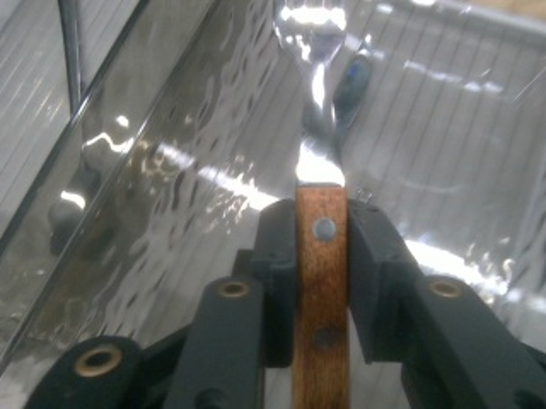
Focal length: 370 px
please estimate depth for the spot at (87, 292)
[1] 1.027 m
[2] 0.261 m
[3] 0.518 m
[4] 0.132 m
4
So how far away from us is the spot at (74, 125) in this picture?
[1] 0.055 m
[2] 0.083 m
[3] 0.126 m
3
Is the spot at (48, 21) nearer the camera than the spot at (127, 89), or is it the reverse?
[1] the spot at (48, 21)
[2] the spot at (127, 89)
2
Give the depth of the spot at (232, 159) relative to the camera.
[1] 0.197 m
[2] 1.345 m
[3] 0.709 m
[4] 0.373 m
1
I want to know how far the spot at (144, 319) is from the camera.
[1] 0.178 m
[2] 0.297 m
1
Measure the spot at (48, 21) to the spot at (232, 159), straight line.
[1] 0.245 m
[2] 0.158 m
2
